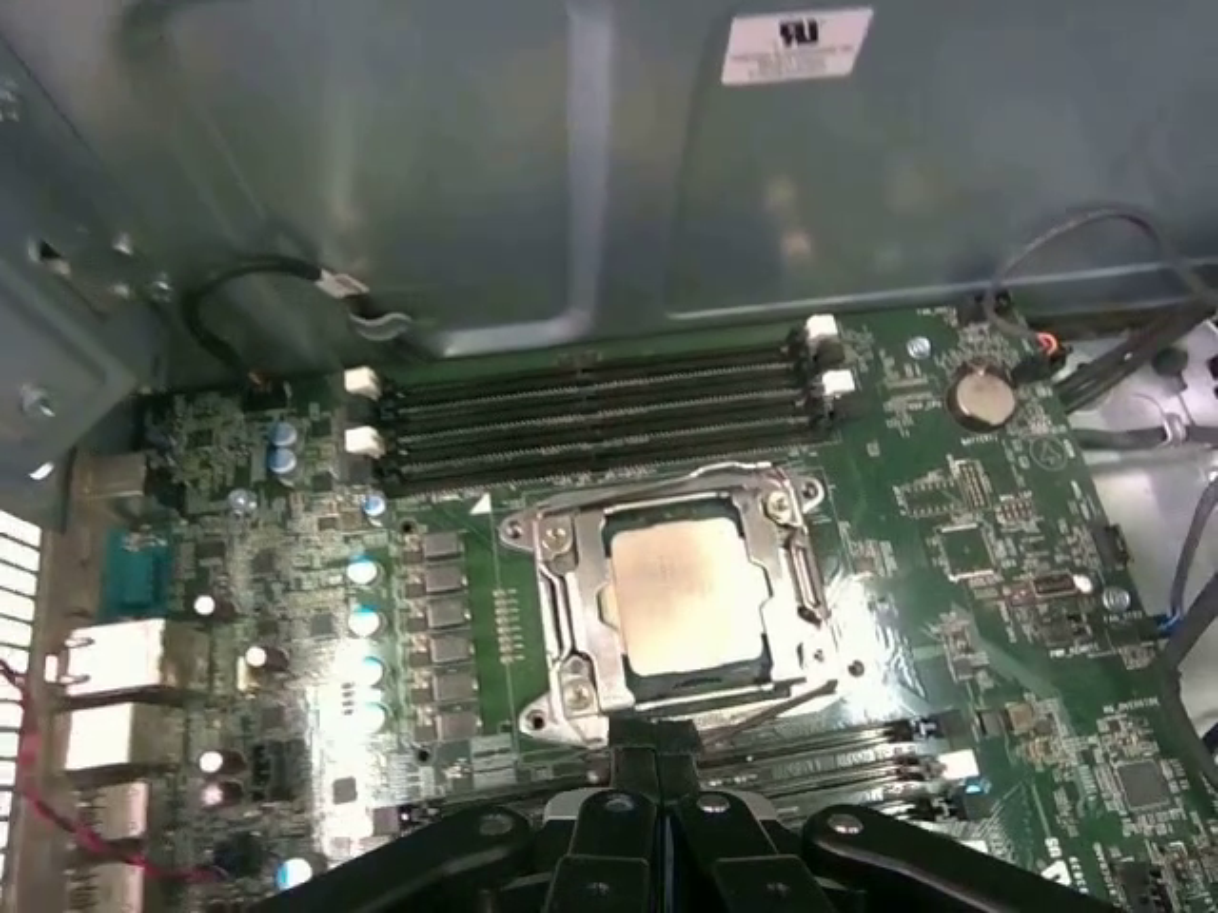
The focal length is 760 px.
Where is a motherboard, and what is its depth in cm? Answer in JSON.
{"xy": [823, 541], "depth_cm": 23.8}
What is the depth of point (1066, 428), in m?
0.257
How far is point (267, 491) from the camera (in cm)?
23.7
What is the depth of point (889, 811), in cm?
20.5
